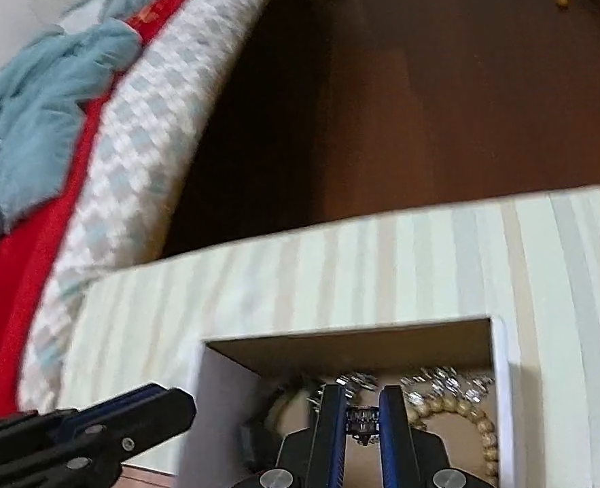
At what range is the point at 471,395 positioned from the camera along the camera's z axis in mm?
225

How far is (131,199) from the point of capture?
1.845ft

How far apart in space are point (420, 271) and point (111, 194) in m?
0.464

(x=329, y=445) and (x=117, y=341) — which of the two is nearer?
(x=329, y=445)

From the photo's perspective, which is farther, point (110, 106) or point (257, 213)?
point (257, 213)

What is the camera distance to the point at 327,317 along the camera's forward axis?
30.8 centimetres

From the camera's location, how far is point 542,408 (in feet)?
0.667

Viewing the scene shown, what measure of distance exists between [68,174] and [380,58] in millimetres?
1073

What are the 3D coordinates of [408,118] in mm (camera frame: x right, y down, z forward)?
(280, -343, 1069)

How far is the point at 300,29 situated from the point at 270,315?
1.735 meters

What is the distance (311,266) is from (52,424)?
0.235 m

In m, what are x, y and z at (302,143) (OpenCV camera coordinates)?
(0.003, -0.290, 1.194)

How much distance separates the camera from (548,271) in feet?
0.814

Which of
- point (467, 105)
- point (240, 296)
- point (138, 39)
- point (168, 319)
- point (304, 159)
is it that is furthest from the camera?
point (304, 159)

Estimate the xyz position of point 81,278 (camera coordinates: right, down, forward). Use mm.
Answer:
(-282, 36, 487)

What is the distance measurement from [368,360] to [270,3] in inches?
93.15

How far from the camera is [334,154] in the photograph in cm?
110.7

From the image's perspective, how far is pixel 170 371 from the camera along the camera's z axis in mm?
341

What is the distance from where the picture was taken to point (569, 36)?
3.318 feet

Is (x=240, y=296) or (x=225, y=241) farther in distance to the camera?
(x=225, y=241)

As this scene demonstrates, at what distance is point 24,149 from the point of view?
24.34 inches

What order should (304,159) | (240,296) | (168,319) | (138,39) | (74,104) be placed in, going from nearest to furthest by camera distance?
(240,296) → (168,319) → (74,104) → (138,39) → (304,159)

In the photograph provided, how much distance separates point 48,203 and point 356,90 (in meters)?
0.960
